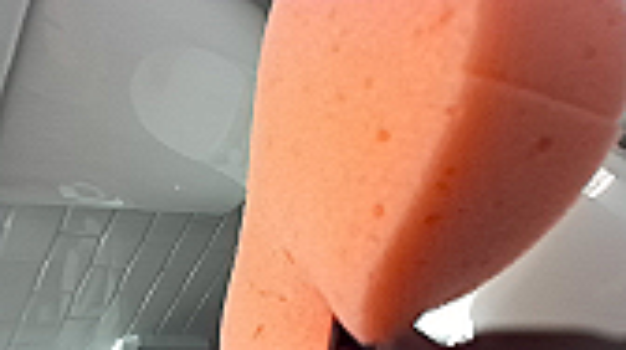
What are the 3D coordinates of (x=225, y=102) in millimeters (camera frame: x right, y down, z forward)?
(-115, -111, 477)

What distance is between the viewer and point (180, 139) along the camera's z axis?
47.2cm

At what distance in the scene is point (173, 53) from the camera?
0.424 m

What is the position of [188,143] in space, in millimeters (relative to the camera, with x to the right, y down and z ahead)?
(-171, -51, 479)

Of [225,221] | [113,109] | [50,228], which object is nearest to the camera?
[113,109]

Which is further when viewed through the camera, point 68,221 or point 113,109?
point 68,221

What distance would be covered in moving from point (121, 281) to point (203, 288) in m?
0.223

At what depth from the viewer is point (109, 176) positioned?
45.4 centimetres

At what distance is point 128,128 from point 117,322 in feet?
2.119

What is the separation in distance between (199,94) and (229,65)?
60 mm

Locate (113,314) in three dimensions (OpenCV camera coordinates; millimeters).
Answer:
(-482, 347, 819)

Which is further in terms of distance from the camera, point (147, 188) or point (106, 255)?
point (106, 255)

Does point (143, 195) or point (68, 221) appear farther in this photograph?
point (68, 221)

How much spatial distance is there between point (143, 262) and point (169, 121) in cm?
48.3

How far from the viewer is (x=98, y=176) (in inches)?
17.61

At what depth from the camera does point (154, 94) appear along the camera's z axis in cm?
43.2

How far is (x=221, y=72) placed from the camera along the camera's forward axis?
0.462m

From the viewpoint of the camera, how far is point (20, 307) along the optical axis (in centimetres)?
68.6

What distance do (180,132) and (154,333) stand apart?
724 millimetres

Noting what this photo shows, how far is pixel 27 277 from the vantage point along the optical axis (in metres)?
0.662

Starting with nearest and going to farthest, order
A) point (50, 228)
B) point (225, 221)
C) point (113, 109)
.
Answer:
point (113, 109)
point (50, 228)
point (225, 221)

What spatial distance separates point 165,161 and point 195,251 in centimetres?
43.4

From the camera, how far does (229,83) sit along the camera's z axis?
47.1cm
